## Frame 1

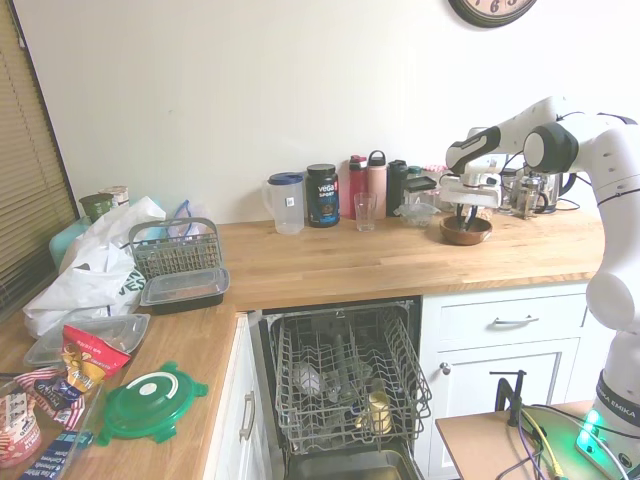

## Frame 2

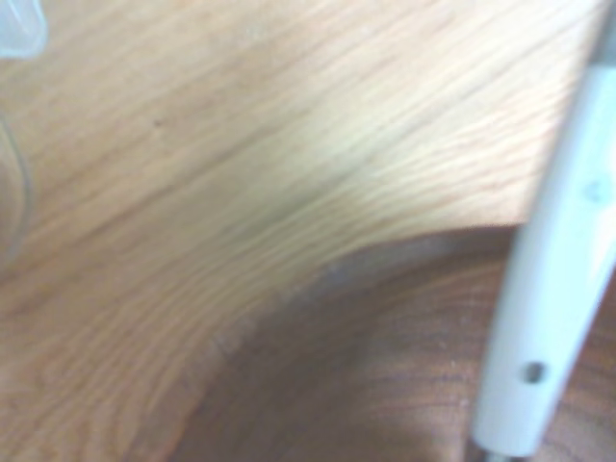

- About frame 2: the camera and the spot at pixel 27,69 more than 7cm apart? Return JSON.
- {"result": true}
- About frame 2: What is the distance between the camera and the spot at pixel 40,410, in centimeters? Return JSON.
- {"result_cm": 17.9}
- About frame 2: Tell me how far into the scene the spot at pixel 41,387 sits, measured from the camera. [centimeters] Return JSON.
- {"result_cm": 17.9}
